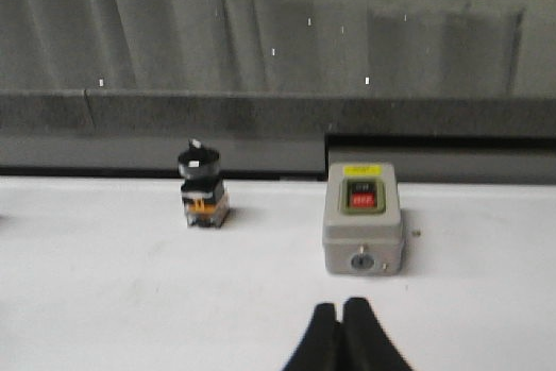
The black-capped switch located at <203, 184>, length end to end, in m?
About 0.075 m
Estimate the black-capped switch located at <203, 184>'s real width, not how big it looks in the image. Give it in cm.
About 3.4 cm
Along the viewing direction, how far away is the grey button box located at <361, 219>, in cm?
About 37.6 cm
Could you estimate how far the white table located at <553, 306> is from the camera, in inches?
About 14.5 in
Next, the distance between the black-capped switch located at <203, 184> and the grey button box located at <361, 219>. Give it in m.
About 0.144 m
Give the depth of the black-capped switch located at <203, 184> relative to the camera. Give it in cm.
About 43.4 cm
